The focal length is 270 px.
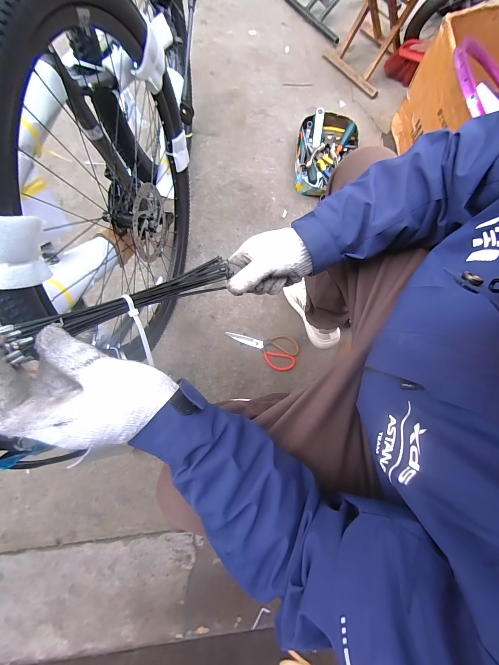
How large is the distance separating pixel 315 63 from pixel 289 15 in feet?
0.964

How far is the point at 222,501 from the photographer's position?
25.3 cm

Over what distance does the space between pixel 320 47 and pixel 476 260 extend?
1383 mm

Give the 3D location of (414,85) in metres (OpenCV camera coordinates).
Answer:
(0.538, -0.788, 0.862)

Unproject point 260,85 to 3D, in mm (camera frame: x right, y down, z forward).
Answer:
(53, -972, 1106)

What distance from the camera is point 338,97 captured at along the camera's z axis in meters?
1.060

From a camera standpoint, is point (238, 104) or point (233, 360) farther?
point (238, 104)

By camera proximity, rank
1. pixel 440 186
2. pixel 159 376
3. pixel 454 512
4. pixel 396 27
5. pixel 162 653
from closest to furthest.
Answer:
pixel 454 512 → pixel 159 376 → pixel 440 186 → pixel 162 653 → pixel 396 27

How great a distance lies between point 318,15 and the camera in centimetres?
113.8

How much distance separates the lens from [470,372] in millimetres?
183

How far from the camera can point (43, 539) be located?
75.7 cm

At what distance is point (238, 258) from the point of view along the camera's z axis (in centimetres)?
40.3

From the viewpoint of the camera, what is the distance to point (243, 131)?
1063 millimetres

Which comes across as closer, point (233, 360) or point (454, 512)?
point (454, 512)

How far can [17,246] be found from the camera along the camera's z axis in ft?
1.052

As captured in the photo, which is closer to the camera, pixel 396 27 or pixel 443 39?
pixel 443 39

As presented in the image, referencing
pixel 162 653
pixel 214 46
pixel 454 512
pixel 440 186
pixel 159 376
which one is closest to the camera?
pixel 454 512

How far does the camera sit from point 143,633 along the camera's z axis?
0.704 meters

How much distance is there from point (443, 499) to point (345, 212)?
12.81 inches

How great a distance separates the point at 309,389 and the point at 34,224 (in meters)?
0.406

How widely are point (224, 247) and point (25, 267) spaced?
2.234 ft

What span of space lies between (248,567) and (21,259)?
0.409 meters

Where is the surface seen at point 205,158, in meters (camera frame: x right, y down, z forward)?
(-0.154, -0.646, 1.052)
